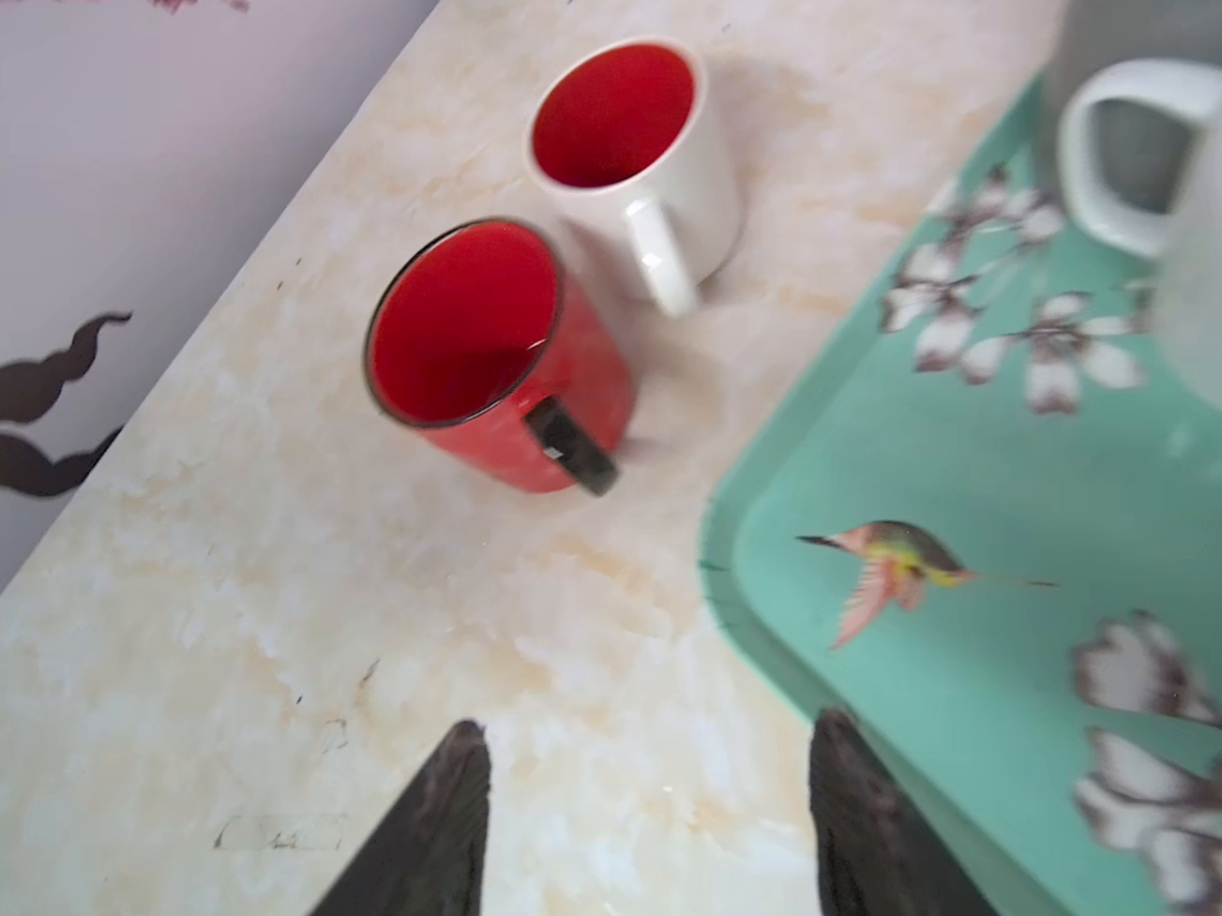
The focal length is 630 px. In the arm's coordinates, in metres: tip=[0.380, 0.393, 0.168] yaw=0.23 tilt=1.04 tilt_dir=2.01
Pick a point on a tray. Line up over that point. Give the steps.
Tray: pixel (1038, 488)
Where the gripper would land: (797, 783)
Error right in the picture ≈ 0.097 m
Error up in the picture ≈ 0.085 m
Picture right, in the arm's axes = (cos(yaw), sin(yaw)) = (cos(0.23), sin(0.23)) = (0.974, 0.228)
Picture up, in the arm's axes = (-sin(yaw), cos(yaw)) = (-0.228, 0.974)
Move = error right * picture right + error up * picture up = 0.097 * (0.974, 0.228) + 0.085 * (-0.228, 0.974) = (0.075, 0.105) m
Target = tip + move = (0.380, 0.393) + (0.075, 0.105) = (0.455, 0.498) m
Length of the move = sqrt(0.075^2 + 0.105^2) = 0.129 m
Lined up already (within 0.02 m)? 0.129 >= 0.02, so no
